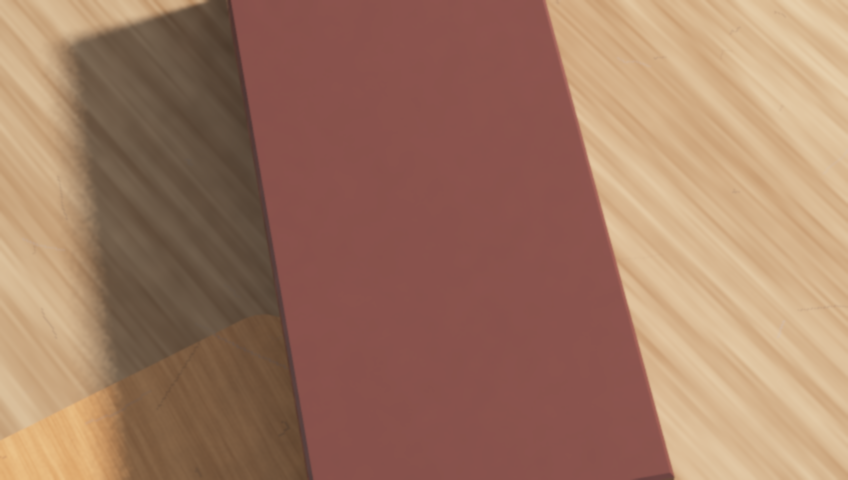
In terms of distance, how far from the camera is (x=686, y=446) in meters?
0.434

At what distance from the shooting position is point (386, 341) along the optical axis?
41.2 cm

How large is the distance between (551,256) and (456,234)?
0.021 meters

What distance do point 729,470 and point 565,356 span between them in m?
0.050

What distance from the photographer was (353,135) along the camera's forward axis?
43.8 cm

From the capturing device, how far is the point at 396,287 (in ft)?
1.373

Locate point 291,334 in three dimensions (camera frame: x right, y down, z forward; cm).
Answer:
(-2.7, 1.9, 41.3)

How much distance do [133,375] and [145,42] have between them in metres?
0.091

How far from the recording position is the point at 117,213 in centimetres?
46.5

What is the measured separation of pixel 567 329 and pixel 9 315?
0.422 ft

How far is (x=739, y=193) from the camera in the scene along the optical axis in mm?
466

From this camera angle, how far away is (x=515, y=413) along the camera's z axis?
0.404 metres

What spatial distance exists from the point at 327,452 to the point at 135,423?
0.058 meters

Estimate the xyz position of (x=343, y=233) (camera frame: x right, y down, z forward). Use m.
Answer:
(-0.017, -0.001, 0.425)

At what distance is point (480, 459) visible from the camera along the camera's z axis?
39.9 centimetres

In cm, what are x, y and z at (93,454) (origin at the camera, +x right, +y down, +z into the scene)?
(-7.1, 4.6, 43.4)

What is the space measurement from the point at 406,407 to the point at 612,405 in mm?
41

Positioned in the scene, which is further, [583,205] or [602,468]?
[583,205]

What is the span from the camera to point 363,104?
0.442m

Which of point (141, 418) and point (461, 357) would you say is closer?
point (461, 357)

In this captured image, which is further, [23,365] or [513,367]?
[23,365]
